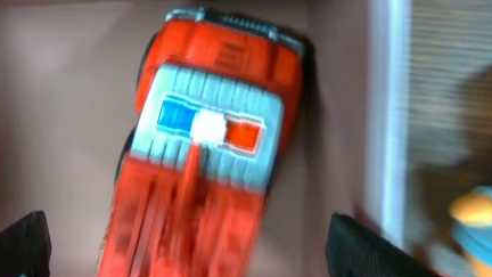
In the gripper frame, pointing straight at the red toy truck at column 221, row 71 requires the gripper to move up.
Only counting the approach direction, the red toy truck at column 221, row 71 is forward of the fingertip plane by 0.04 metres.
